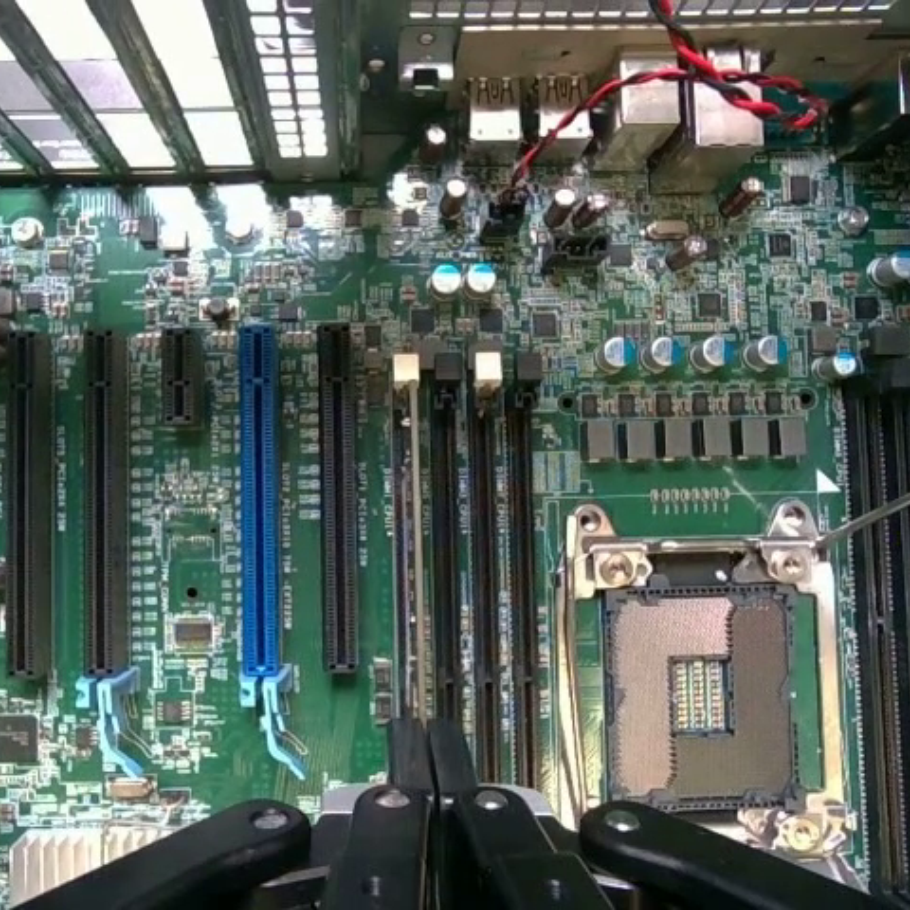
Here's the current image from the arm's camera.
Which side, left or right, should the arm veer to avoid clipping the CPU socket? Left.
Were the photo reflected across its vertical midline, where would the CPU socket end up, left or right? Left.
